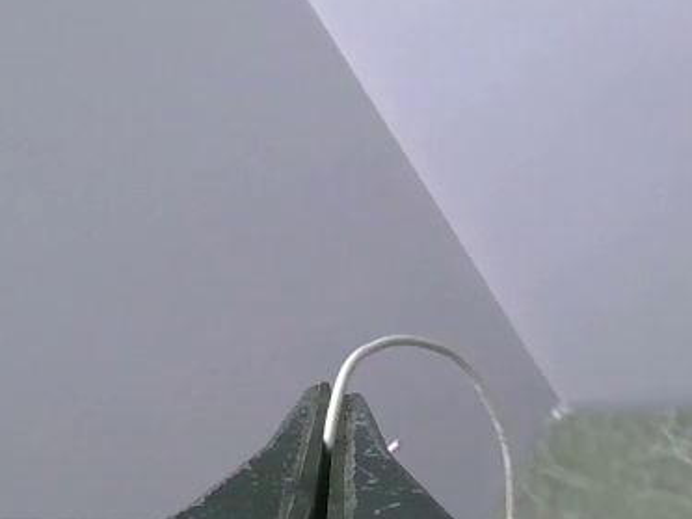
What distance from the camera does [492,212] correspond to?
107.8cm

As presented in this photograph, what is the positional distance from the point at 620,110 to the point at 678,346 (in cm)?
35.6

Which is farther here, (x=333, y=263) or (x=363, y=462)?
(x=333, y=263)

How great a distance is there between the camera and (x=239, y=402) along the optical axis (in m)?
0.861

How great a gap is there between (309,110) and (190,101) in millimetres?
178

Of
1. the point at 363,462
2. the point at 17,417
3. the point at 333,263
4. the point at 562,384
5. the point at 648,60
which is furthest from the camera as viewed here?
the point at 562,384

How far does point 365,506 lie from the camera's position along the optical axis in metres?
0.085

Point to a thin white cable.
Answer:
(402, 341)

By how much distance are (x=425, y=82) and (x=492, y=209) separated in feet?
0.675

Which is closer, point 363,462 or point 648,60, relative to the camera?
point 363,462

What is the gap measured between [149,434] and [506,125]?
1.960ft

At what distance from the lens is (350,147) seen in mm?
1052

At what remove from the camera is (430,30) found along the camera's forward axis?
97.2cm

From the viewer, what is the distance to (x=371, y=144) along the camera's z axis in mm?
1075

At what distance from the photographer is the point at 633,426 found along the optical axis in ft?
3.419

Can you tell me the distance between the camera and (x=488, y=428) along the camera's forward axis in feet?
3.584

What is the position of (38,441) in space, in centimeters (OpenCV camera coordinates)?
(-30.8, 18.3, 72.2)

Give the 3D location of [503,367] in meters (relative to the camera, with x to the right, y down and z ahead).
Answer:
(0.250, 0.172, 1.144)
